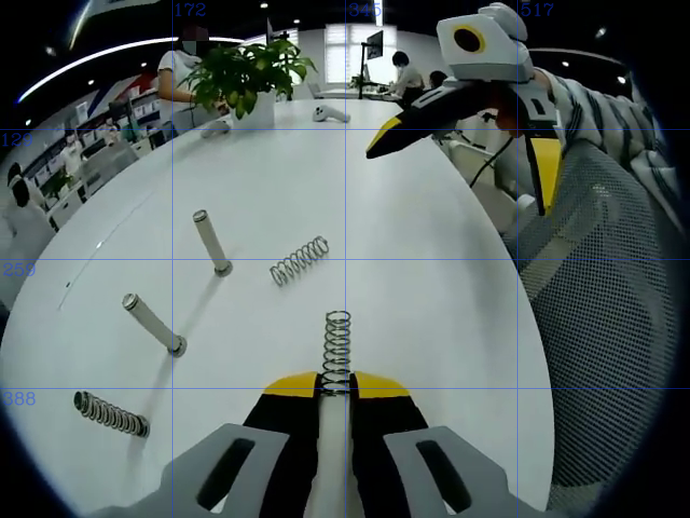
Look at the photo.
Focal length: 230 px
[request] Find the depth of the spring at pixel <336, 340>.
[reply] 5.3 in
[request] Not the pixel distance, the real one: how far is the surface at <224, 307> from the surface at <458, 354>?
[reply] 6.6 in
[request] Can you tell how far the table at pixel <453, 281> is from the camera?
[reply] 6.6 in
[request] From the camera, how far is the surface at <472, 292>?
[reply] 6.3 in
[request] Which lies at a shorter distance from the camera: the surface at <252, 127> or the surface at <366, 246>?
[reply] the surface at <366, 246>
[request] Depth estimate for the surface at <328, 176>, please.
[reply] 11.8 in
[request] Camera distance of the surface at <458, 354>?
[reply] 5.0 in
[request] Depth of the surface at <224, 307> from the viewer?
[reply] 6.0 in
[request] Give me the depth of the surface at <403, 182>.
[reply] 11.4 in
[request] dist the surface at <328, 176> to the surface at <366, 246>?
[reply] 6.1 in
